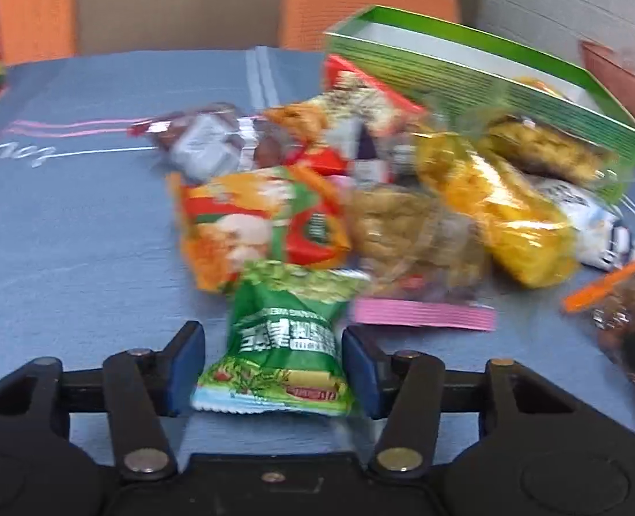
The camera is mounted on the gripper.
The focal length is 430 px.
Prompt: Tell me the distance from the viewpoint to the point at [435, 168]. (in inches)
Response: 8.8 inches

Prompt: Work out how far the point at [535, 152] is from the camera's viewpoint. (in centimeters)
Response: 23.3 centimeters

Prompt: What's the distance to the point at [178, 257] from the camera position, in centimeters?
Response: 19.7 centimeters

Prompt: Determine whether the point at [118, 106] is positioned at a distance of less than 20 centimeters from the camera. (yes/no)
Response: no

